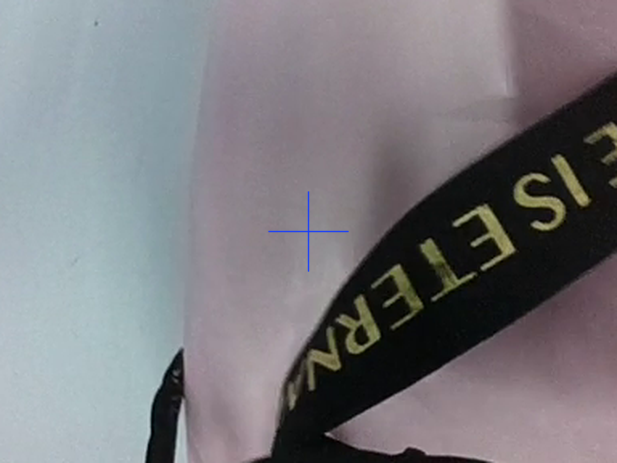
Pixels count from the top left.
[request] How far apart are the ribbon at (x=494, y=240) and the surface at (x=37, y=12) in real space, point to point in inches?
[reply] 12.3
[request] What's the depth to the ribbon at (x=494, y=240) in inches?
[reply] 3.7
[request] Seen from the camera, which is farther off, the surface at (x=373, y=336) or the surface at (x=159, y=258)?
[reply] surface at (x=159, y=258)
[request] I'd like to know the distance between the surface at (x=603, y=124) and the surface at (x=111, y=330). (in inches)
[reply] 8.6
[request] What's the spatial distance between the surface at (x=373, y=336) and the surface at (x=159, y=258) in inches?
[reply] 5.5
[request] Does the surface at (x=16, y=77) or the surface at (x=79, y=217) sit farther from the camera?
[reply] surface at (x=16, y=77)
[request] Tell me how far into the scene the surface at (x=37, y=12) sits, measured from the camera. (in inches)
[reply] 11.5
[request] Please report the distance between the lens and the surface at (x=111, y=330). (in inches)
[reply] 9.4
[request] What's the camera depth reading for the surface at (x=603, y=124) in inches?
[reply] 3.3
